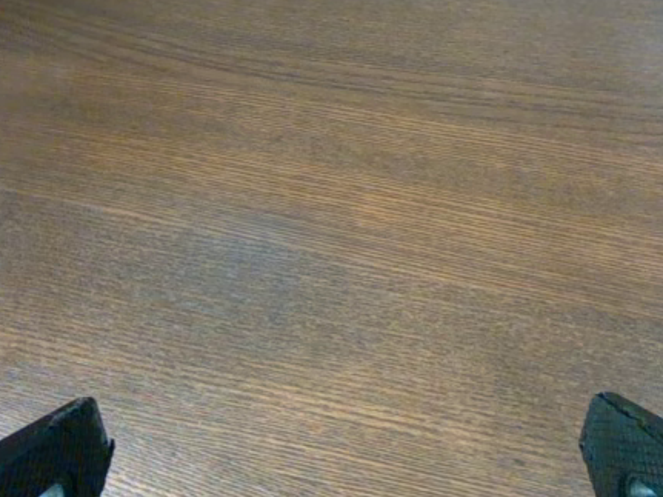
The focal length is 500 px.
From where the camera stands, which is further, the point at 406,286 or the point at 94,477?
the point at 406,286

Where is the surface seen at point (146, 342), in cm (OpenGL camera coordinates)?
(-8.5, -4.3, -23.4)

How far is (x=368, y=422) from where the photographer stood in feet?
0.688

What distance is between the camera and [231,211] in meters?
0.263

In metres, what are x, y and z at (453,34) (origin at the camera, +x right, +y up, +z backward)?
(0.076, 0.133, -0.307)

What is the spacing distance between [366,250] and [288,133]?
86 millimetres

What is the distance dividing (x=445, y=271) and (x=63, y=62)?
0.275 m

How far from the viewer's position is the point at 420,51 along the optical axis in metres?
0.303

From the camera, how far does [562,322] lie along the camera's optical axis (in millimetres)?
221

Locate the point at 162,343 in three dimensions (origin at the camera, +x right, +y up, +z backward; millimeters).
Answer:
(-78, -44, -233)

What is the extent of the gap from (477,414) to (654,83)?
0.217 meters

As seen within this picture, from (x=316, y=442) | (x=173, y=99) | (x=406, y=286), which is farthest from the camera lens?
(x=173, y=99)

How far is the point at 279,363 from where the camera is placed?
22.4cm

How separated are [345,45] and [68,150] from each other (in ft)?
0.576

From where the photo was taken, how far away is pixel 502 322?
8.81 inches

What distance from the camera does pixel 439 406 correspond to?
0.210 metres

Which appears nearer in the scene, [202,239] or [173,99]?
[202,239]

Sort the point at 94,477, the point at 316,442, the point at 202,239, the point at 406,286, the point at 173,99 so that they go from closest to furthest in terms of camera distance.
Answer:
the point at 94,477 → the point at 316,442 → the point at 406,286 → the point at 202,239 → the point at 173,99

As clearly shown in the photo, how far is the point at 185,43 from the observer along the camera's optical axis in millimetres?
323

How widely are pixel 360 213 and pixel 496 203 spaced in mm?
69

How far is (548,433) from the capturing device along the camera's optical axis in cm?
20.1

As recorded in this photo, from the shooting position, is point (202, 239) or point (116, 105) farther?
point (116, 105)

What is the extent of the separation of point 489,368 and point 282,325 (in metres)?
0.095
